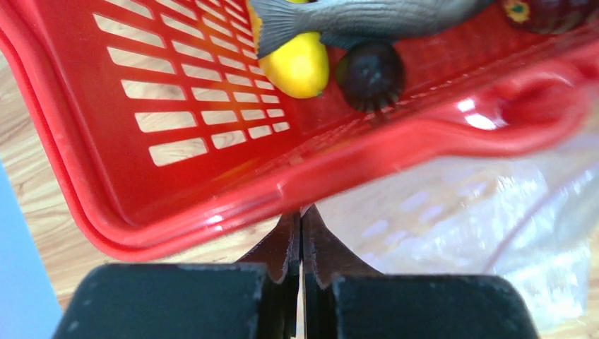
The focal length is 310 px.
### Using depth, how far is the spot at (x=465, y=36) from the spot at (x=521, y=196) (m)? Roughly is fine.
It's about 0.16 metres.

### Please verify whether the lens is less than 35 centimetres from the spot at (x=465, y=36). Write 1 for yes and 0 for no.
1

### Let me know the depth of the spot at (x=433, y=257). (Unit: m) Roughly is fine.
The camera is 0.31 metres from the spot at (x=433, y=257).

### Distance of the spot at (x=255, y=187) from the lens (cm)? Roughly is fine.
I'd estimate 10 centimetres.

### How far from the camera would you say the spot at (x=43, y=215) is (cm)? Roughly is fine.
It's about 42 centimetres away.

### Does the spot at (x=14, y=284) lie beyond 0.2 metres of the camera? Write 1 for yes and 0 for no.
1

